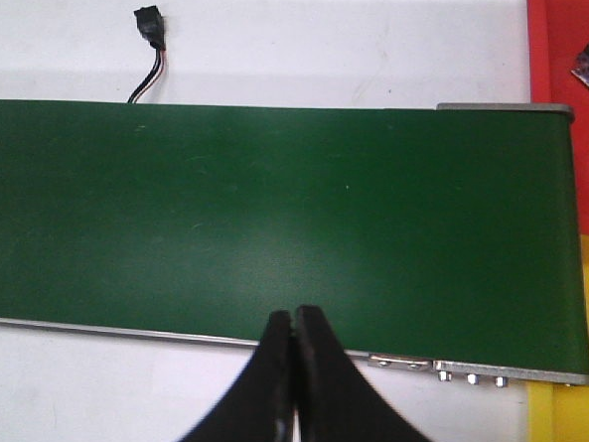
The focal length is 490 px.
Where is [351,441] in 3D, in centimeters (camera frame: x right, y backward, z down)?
(0.7, -6.5, 2.9)

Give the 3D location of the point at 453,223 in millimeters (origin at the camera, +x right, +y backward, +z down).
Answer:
(91, -281, 2)

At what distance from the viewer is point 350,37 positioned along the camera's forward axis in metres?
0.414

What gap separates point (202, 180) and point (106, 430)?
18.1 centimetres

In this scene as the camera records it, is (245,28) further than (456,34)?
Yes

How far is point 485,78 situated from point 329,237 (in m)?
0.202

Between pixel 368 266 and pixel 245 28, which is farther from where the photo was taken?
pixel 245 28

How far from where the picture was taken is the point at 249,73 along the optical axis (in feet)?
1.357

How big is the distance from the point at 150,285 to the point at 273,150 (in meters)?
0.111

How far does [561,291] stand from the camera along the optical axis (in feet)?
0.862

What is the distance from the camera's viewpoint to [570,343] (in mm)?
254

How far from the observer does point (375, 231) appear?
28.5cm

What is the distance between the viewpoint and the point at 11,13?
1.539 feet

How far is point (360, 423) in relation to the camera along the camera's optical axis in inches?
2.73

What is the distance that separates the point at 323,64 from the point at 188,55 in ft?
0.391

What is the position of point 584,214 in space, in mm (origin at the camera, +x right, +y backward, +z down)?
(183, -313, -4)

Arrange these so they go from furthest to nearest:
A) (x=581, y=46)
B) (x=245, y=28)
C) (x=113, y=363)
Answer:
(x=245, y=28), (x=581, y=46), (x=113, y=363)

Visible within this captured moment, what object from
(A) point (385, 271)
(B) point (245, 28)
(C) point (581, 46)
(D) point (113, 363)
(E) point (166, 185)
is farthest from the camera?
(B) point (245, 28)

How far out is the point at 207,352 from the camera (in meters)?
0.342

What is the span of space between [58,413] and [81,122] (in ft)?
0.655

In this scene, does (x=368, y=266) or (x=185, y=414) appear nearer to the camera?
(x=368, y=266)

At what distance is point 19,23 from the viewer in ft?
1.521

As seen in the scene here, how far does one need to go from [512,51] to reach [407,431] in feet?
1.294
